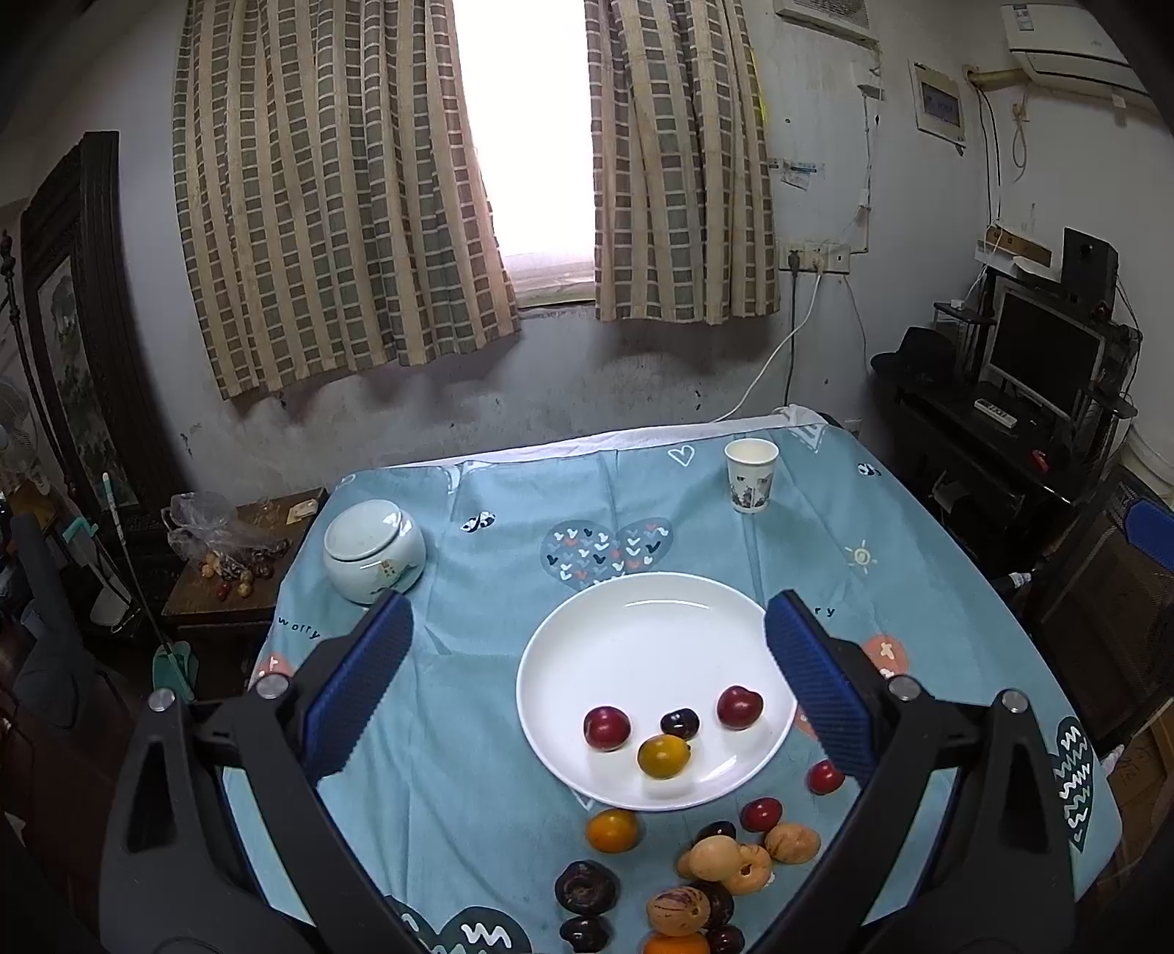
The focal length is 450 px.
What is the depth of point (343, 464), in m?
1.21
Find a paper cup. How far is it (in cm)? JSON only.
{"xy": [752, 459], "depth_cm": 54.9}
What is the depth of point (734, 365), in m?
1.22
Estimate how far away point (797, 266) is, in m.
1.07
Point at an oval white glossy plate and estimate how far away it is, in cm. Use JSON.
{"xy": [646, 643], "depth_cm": 42.9}
